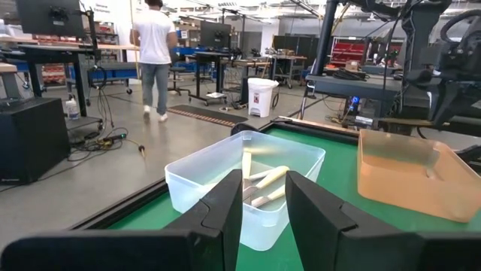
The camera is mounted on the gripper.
- distance, fingertips to the pale handle at 279,170: 16 inches
